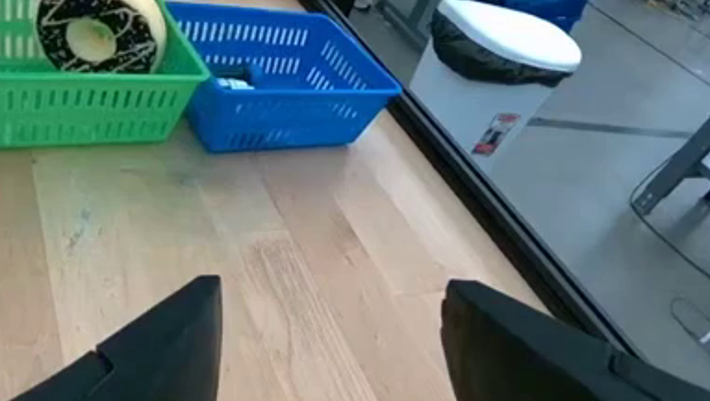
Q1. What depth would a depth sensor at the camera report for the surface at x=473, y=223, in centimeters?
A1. 45 cm

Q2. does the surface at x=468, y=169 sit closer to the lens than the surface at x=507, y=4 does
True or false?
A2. true

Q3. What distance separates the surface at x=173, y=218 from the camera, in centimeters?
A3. 33 cm

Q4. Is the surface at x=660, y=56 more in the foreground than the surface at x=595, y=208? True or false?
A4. false

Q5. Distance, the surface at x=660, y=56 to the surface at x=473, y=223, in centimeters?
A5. 469 cm

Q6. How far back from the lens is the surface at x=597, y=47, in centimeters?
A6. 428 cm

